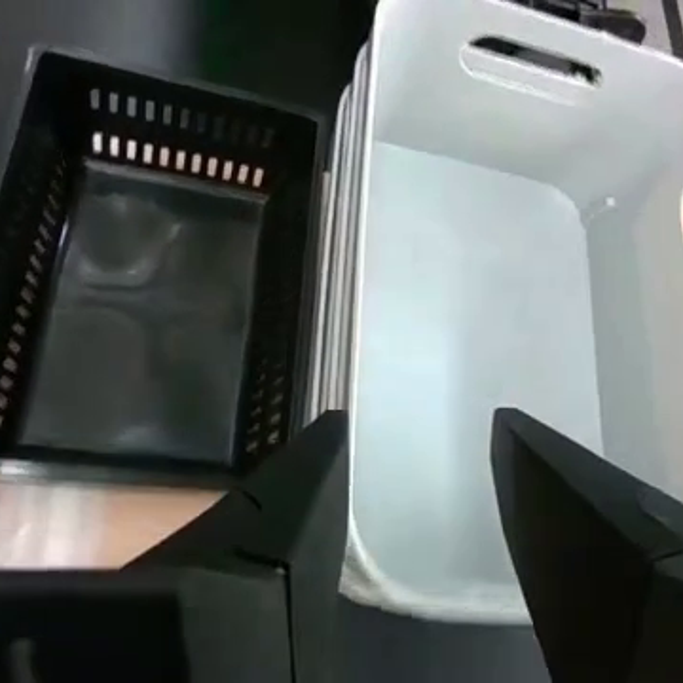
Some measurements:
<question>Relative to where the hand is now, is the white basket at x=524, y=323 left or right?</question>
<answer>Right.</answer>
